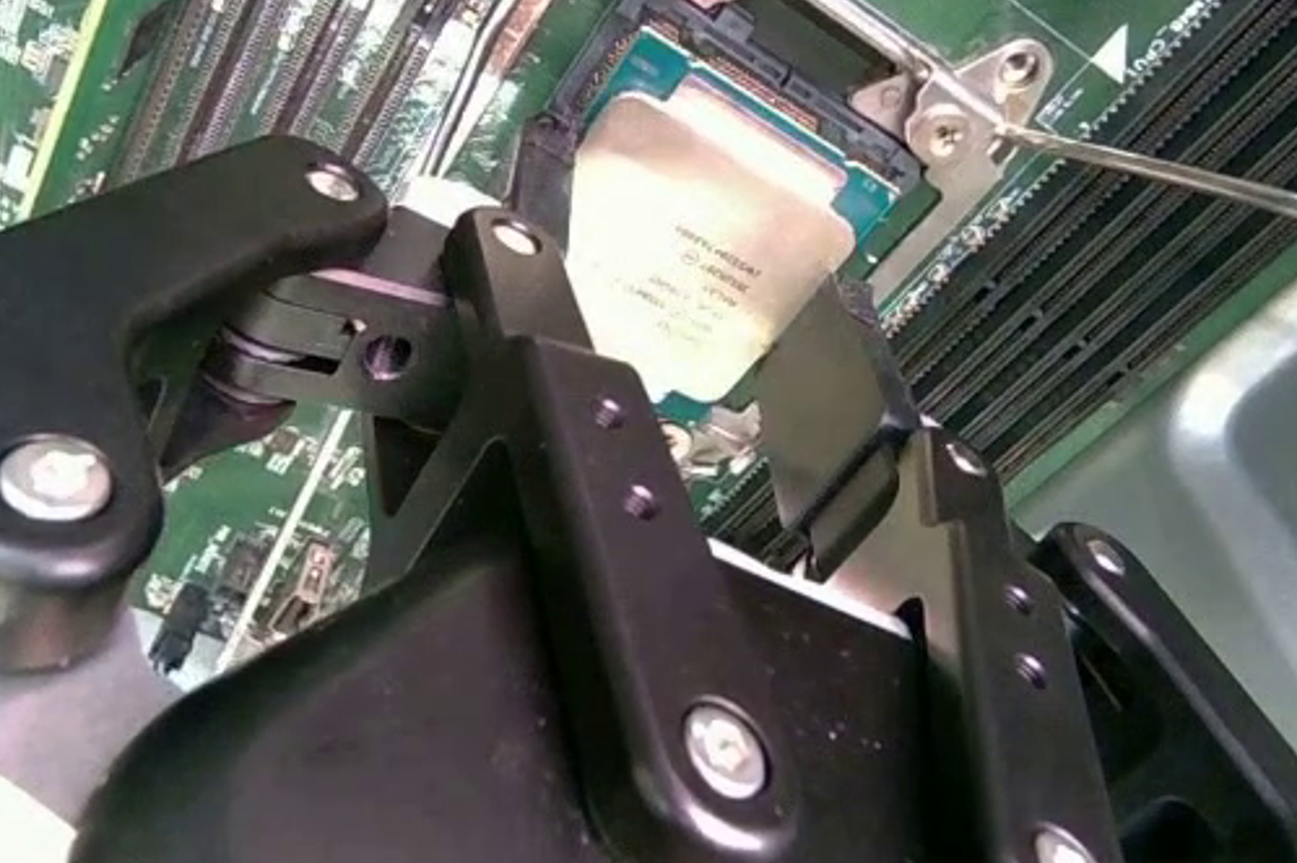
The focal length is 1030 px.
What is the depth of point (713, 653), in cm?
6.9
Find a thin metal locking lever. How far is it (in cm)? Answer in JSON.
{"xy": [1233, 191], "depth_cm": 10.9}
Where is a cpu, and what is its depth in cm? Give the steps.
Pixel: (700, 230)
Edge pixels: (581, 148), (800, 310)
Size in pixels = √((800 − 581)² + (310 − 148)²) = 272 px
True size ≈ 4.1 cm
Distance = focal length × true size / size in pixels = 1030 × 4.1 / 272 = 15.5 cm
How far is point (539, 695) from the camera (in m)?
0.07
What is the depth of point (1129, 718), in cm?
10.4
